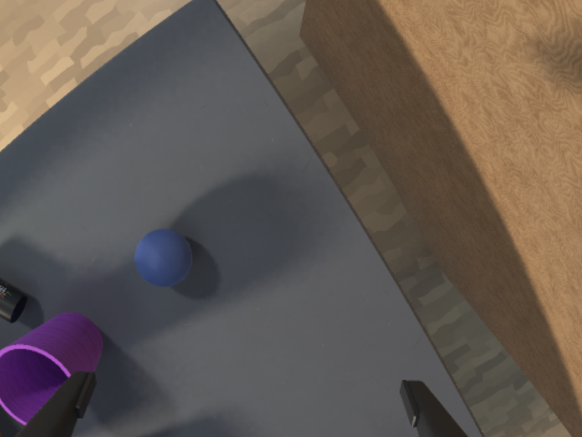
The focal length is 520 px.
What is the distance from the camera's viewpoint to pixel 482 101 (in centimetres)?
29.3

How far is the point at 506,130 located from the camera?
0.282 metres

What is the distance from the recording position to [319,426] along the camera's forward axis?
15.68 inches

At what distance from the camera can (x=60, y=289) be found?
1.213 feet

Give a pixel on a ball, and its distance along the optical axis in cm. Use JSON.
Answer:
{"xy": [163, 257], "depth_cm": 32.4}

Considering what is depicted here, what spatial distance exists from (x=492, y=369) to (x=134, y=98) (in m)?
1.254

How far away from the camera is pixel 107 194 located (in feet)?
1.158

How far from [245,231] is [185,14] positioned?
0.513 feet

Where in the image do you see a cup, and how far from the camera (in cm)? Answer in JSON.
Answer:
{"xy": [36, 373], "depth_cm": 34.9}

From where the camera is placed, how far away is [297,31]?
1.091m

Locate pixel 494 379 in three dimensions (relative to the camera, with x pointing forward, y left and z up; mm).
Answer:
(1296, -565, -436)

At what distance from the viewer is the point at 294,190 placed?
35.3 centimetres

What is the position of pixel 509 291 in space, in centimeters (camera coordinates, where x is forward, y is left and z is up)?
(53.7, -24.5, -7.9)

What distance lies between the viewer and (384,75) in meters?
0.524
